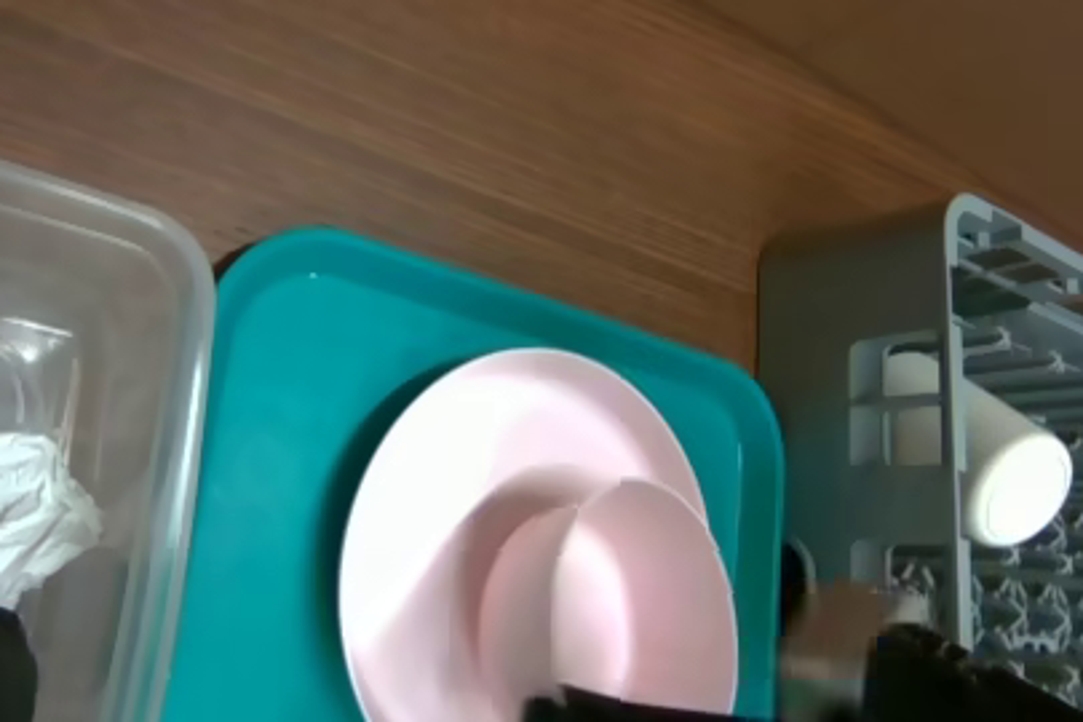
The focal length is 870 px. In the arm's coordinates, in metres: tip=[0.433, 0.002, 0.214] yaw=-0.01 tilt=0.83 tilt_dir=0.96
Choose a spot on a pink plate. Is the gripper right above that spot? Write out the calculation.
Pink plate: pixel (530, 429)
Where the gripper would land: (162, 587)
Error right in the picture: about 0.175 m
Error up in the picture: about 0.057 m
Picture right, in the arm's axes = (cos(yaw), sin(yaw)) = (cos(-0.01), sin(-0.01)) = (1.000, -0.010)
Picture up, in the arm's axes = (-sin(yaw), cos(yaw)) = (0.010, 1.000)
Move = error right * picture right + error up * picture up = 0.175 * (1.000, -0.010) + 0.057 * (0.010, 1.000) = (0.176, 0.055) m
New position = tip + move = (0.433, 0.002) + (0.176, 0.055) = (0.609, 0.057) m
Length of the move = sqrt(0.176^2 + 0.055^2) = 0.184 m
Lined up (within 0.02 m)? 0.184 >= 0.02, so no
